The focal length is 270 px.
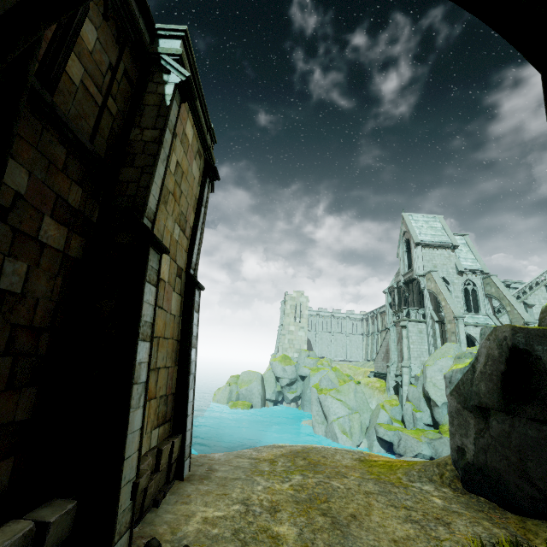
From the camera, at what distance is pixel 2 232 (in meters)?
3.98

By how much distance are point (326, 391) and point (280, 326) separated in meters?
27.5

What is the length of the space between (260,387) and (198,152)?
42635 millimetres

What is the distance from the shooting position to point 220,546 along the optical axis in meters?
5.27

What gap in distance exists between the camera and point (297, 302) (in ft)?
184

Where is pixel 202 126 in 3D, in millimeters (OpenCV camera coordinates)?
(-2510, -5217, 9734)

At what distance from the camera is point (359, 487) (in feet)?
27.5

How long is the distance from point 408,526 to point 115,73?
512 inches

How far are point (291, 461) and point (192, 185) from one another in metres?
11.1

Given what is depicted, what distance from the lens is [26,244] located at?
14.4ft

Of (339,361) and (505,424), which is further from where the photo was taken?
(339,361)

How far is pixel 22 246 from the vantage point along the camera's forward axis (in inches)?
170

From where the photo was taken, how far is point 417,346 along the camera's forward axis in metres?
31.4

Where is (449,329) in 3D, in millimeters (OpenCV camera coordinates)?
(18039, 5722, 27953)

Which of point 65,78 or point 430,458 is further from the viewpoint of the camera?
point 430,458

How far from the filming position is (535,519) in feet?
23.6

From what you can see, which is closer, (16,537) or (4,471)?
(16,537)

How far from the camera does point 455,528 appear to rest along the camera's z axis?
6492mm

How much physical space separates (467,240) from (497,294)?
29.7 ft

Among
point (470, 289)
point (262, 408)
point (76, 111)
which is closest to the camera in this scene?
point (76, 111)

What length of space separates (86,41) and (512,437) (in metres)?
13.7

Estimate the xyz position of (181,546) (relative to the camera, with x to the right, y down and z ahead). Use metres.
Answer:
(-1.74, 5.18, 5.18)

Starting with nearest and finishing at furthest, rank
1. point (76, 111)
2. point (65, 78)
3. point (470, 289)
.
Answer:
point (65, 78), point (76, 111), point (470, 289)
